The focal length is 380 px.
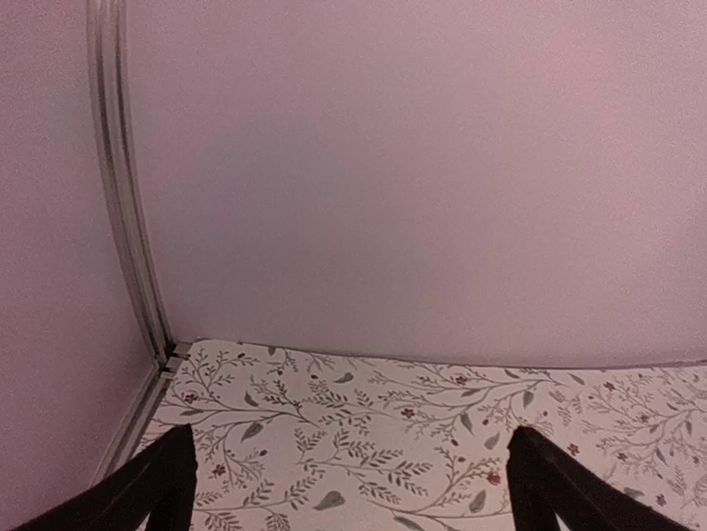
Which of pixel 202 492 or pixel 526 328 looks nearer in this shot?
pixel 202 492

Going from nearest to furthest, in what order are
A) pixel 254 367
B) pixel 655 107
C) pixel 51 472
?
pixel 51 472, pixel 655 107, pixel 254 367

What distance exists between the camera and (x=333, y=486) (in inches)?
13.00

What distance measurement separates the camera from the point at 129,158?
36.6 centimetres

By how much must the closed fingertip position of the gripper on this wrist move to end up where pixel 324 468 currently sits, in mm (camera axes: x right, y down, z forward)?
(-27, 161, 253)

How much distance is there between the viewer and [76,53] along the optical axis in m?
0.268

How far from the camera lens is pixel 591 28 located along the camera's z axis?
276 mm

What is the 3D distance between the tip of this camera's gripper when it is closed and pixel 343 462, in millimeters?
305

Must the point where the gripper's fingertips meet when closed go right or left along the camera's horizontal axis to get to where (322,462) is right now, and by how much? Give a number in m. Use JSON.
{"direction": "left", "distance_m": 0.030}

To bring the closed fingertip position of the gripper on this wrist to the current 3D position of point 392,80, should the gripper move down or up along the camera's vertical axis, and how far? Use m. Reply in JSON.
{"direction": "up", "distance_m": 0.221}

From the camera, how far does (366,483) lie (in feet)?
1.097

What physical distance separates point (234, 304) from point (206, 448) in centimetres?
18.7

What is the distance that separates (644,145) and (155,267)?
2.031 ft

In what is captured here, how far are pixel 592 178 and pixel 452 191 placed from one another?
0.549ft

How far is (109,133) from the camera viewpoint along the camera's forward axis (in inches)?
13.08

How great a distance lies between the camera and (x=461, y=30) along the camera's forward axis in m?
0.297

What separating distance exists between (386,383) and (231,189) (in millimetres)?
295

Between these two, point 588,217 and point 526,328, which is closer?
point 588,217

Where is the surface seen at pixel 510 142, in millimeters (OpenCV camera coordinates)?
(163, -120, 347)

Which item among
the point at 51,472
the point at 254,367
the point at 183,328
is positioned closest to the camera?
the point at 51,472

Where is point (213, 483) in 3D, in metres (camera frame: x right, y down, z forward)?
(-0.137, 0.224, 0.316)

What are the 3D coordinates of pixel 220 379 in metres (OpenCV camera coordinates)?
(-0.163, 0.149, 0.437)

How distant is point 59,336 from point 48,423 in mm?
90

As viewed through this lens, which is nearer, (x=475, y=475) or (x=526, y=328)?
(x=475, y=475)

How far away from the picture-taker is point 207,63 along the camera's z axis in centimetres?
32.2

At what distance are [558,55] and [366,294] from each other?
34.2 cm

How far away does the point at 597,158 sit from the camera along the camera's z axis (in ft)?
1.128
